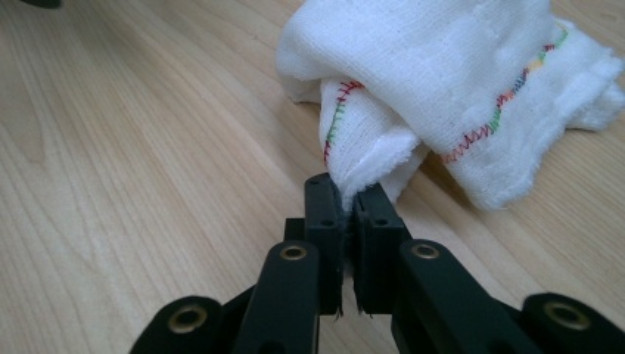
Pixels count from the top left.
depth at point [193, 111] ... 15 centimetres
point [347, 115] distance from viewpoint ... 10 centimetres
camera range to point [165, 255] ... 12 centimetres
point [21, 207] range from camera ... 12 centimetres
